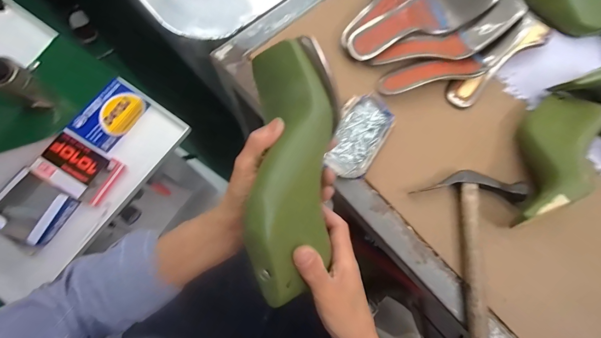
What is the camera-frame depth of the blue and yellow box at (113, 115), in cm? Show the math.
Edges: (135, 90), (86, 140)
True size across the view ≈ 12.8 cm
Apparent size = √((135 - 86)² + (140 - 90)²) = 70 px
Focal length ≈ 290 px
Depth = focal length · true size / apparent size = 290 · 12.8 / 70 = 53.0 cm
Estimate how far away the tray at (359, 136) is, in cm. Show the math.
Edges: (378, 96), (339, 176)
True size across the view ≈ 13.3 cm
Apparent size = √((378 - 339)² + (176 - 96)²) = 89 px
Depth = focal length · true size / apparent size = 290 · 13.3 / 89 = 43.3 cm
